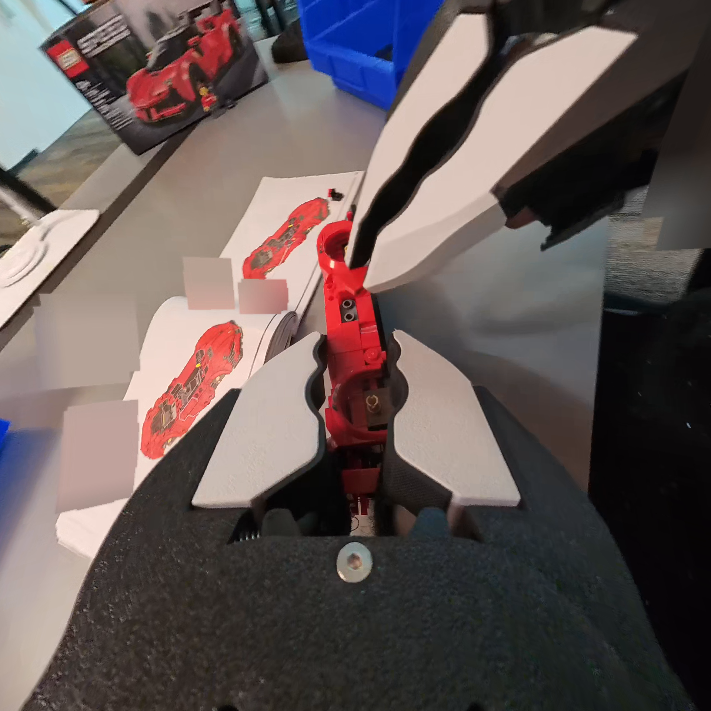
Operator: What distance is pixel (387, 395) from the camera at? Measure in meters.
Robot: 0.128 meters or so.
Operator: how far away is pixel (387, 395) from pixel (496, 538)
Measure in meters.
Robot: It's about 0.075 meters.
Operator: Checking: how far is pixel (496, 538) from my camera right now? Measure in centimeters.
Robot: Depth: 5.6 centimeters.
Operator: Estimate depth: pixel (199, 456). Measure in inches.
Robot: 2.9 inches, roughly.
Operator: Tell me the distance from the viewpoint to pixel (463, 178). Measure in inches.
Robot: Close to 3.6 inches.
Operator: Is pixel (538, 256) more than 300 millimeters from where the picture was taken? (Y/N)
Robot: N
